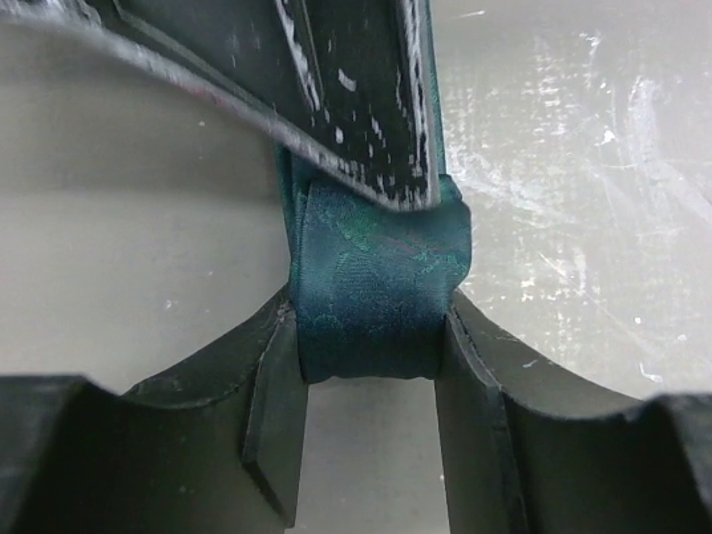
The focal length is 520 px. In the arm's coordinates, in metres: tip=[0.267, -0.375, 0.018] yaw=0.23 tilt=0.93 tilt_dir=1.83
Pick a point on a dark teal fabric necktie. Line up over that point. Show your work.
Dark teal fabric necktie: at (377, 274)
Spot straight below the gripper: (371, 289)
Error right in the picture: about 0.003 m
Error up in the picture: about 0.005 m
Picture right, in the arm's axes = (cos(yaw), sin(yaw)) = (cos(0.23), sin(0.23)) = (0.974, 0.228)
Picture up, in the arm's axes = (-sin(yaw), cos(yaw)) = (-0.228, 0.974)
Move = error right * picture right + error up * picture up = 0.003 * (0.974, 0.228) + 0.005 * (-0.228, 0.974) = (0.002, 0.006) m
Goal = tip + move = (0.267, -0.375) + (0.002, 0.006) = (0.269, -0.369) m
Distance to move = sqrt(0.002^2 + 0.006^2) = 0.006 m
Lined up already (within 0.02 m)? 0.006 < 0.02, so yes
